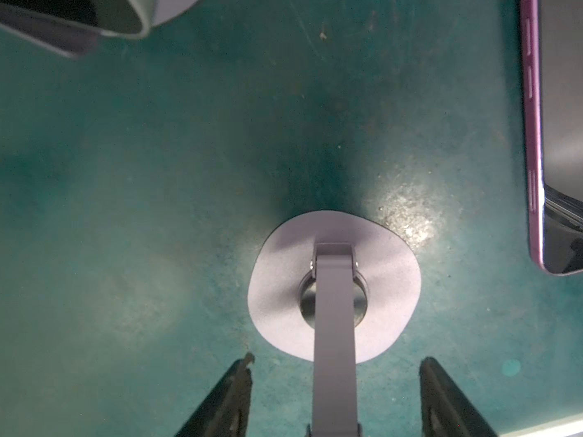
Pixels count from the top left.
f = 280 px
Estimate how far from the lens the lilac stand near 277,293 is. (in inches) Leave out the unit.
5.4

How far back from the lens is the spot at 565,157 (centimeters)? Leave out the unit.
9.5

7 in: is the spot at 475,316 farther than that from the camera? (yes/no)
No.

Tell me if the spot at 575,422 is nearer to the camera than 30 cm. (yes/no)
Yes.

